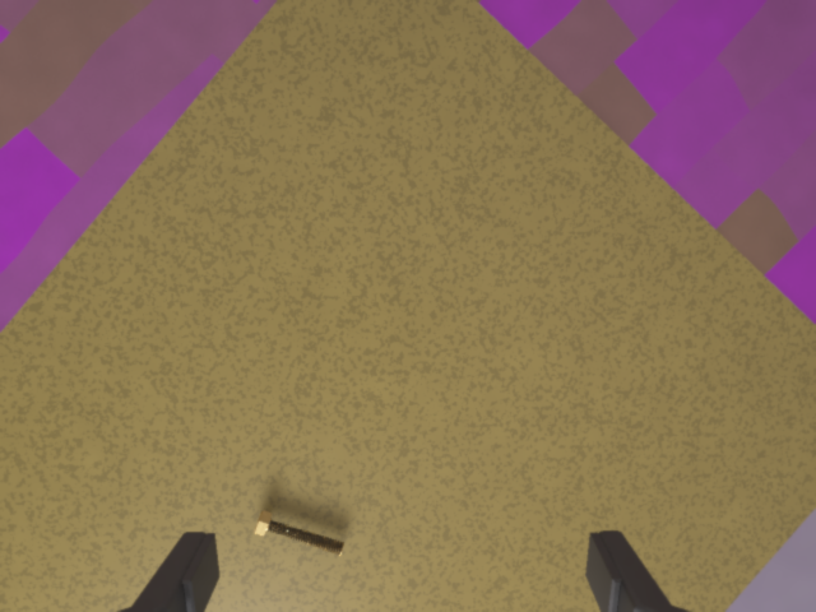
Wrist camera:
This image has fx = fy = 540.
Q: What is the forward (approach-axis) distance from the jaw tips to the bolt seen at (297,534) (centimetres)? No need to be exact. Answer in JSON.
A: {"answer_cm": 9}
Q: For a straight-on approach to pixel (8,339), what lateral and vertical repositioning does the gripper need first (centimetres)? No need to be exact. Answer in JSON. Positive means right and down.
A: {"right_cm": -16, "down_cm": -2}
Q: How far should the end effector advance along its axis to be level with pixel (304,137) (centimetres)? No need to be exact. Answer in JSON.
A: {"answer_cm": 13}
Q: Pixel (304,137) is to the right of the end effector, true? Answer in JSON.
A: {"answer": false}
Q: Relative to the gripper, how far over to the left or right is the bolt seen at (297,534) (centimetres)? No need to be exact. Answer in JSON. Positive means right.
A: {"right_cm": -5}
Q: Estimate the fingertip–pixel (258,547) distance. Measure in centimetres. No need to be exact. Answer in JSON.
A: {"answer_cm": 14}
